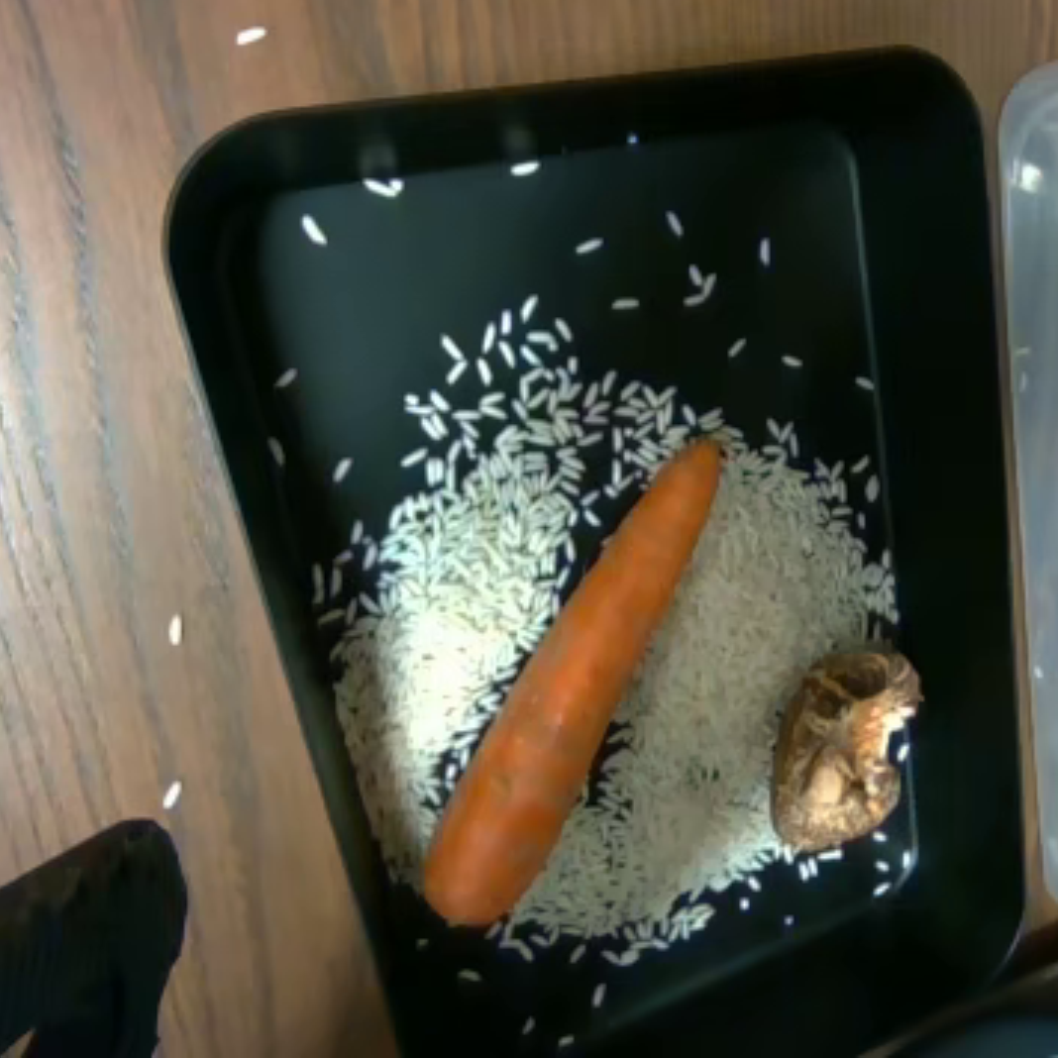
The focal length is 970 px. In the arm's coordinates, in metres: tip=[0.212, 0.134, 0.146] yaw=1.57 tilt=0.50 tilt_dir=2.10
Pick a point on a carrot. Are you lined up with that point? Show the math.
Carrot: pixel (518, 792)
Going straight down, the gripper lands at: (364, 539)
Error right in the picture ≈ 0.029 m
Error up in the picture ≈ -0.060 m
Picture right, in the arm's axes = (cos(yaw), sin(yaw)) = (cos(1.57), sin(1.57)) = (0.001, 1.000)
Picture up, in the arm's axes = (-sin(yaw), cos(yaw)) = (-1.000, 0.001)
Move = error right · picture right + error up · picture up = 0.029 · (0.001, 1.000) + (-0.060) · (-1.000, 0.001) = (0.060, 0.029) m
Target = tip + move = (0.212, 0.134) + (0.060, 0.029) = (0.272, 0.163) m
Length of the move = √(0.060² + 0.029²) = 0.067 m
Lined up (within 0.02 m)? 0.067 ≥ 0.02, so no
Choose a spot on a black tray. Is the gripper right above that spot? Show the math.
Black tray: pixel (815, 153)
Going straight down, the gripper lands at: (364, 539)
Error right in the picture ≈ 0.121 m
Error up in the picture ≈ 0.096 m
Picture right, in the arm's axes = (cos(yaw), sin(yaw)) = (cos(1.57), sin(1.57)) = (0.001, 1.000)
Picture up, in the arm's axes = (-sin(yaw), cos(yaw)) = (-1.000, 0.001)
Move = error right · picture right + error up · picture up = 0.121 · (0.001, 1.000) + 0.096 · (-1.000, 0.001) = (-0.096, 0.121) m
Target = tip + move = (0.212, 0.134) + (-0.096, 0.121) = (0.116, 0.255) m
Length of the move = √((-0.096)² + 0.121²) = 0.154 m
Lined up (within 0.02 m)? 0.154 ≥ 0.02, so no
